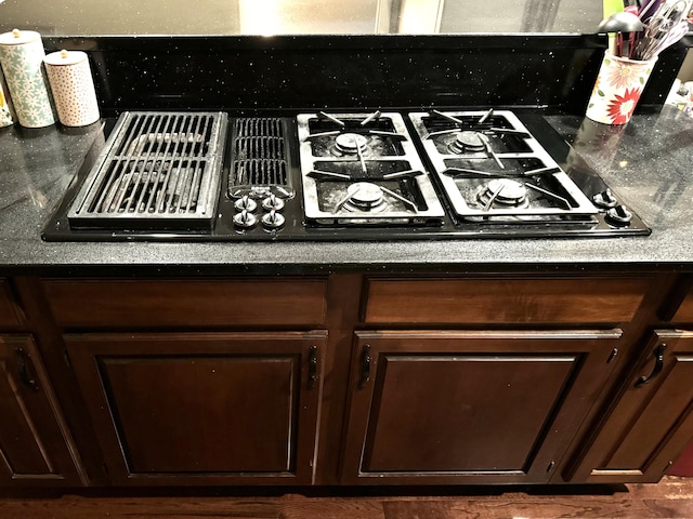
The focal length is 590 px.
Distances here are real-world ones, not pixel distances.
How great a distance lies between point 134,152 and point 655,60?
45.2 inches

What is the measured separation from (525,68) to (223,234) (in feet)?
2.85

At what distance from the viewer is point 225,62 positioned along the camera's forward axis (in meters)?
1.34

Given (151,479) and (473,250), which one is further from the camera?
(151,479)

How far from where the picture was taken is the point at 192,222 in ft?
3.29

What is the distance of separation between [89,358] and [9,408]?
0.80 ft

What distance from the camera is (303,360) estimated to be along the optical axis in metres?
1.15

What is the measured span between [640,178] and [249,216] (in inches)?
31.9

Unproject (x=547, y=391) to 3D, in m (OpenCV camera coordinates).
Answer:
(0.43, 0.28, 1.25)

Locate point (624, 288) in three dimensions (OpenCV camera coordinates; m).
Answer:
(0.51, 0.05, 1.07)

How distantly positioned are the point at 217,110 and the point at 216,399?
68 cm

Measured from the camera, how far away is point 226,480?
1.43 metres

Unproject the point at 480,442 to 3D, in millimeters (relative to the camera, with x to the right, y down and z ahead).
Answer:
(311, 426, 1363)

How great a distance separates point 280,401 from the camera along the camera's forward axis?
48.5 inches

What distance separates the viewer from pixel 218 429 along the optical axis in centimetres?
129

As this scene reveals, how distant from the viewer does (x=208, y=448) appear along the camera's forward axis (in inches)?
52.8

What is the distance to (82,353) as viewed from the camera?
3.61 feet

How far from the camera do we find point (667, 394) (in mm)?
1275

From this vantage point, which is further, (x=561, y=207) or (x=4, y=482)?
(x=4, y=482)

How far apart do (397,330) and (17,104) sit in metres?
0.94

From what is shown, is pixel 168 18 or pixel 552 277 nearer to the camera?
pixel 552 277
